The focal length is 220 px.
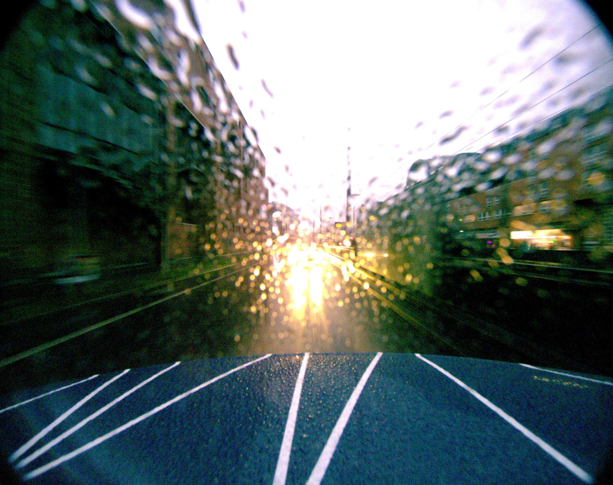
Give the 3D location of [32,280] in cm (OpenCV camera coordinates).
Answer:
(-1029, 133, 804)

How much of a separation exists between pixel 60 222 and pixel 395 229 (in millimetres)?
14360

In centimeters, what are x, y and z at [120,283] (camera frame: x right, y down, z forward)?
(-783, 163, 902)

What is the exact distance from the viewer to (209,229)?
2398cm

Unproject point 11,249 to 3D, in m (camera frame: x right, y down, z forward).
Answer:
(-10.31, 0.17, 7.50)

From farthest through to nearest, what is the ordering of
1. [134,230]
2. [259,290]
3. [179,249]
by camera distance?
[179,249]
[134,230]
[259,290]

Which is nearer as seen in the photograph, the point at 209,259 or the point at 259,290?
the point at 259,290

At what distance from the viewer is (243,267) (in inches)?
1292

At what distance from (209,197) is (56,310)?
20.0 meters

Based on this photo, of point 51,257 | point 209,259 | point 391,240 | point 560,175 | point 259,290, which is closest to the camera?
point 391,240

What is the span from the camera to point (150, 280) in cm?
1001

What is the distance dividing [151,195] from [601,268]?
20.9m

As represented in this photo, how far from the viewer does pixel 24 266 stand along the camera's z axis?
785 cm

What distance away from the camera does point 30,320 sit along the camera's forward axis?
16.5ft

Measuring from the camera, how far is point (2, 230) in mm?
7293

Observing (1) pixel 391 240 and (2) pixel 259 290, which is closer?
(1) pixel 391 240

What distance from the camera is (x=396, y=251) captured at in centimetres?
653

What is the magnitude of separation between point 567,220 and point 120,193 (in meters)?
47.4

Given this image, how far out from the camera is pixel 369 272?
29.8 feet

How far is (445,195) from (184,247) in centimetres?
2026

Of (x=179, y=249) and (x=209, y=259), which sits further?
(x=209, y=259)

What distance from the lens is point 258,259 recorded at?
100 ft

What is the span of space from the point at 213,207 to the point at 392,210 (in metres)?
21.9
